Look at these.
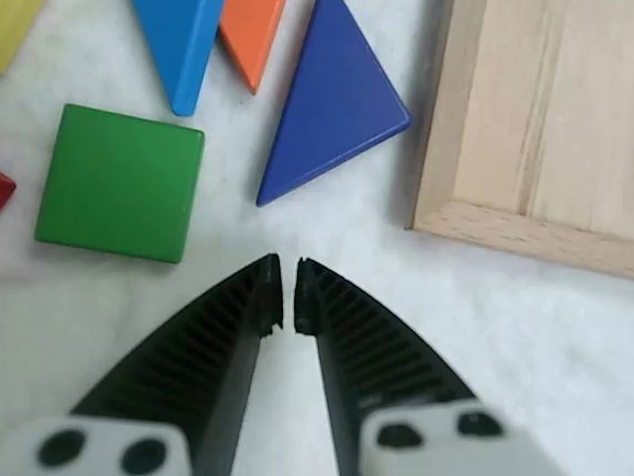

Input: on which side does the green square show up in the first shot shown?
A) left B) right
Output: A) left
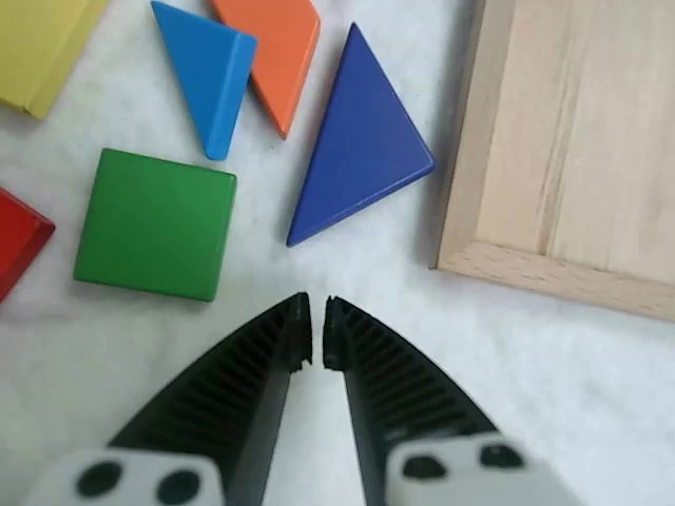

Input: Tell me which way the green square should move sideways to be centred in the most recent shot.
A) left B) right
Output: B) right
